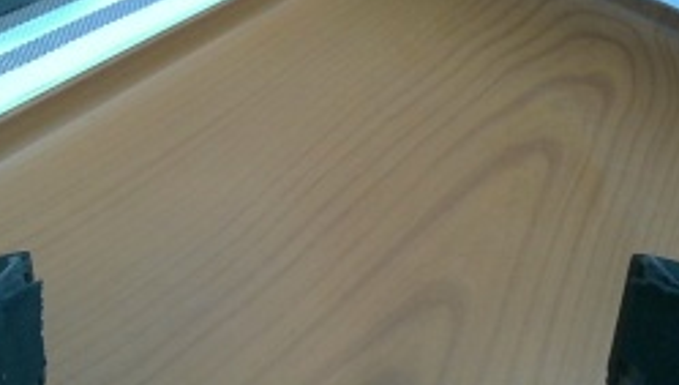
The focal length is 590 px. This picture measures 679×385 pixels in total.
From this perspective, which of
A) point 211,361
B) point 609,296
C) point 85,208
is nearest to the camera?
point 211,361

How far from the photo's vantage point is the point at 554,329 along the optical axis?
19.0 cm

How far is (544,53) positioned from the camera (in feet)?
1.03

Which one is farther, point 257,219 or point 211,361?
point 257,219

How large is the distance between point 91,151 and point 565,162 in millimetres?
185

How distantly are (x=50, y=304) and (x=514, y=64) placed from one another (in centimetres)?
23.6

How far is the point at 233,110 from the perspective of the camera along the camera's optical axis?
22.5 centimetres

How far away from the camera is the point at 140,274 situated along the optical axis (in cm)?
16.5

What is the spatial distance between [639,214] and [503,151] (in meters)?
0.06

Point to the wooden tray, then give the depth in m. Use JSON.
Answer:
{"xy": [459, 247], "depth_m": 0.205}

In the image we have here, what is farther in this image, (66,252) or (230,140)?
(230,140)

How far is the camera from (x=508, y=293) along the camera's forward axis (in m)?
0.20

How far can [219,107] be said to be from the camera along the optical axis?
0.22m

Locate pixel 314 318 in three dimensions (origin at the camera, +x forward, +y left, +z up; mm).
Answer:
(170, 7, -36)

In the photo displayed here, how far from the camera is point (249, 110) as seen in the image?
22.7 centimetres

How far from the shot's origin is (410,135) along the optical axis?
24.1 cm

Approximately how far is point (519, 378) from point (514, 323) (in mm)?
19

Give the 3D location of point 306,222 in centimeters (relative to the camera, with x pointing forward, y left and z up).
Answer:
(19.5, 1.1, -1.0)
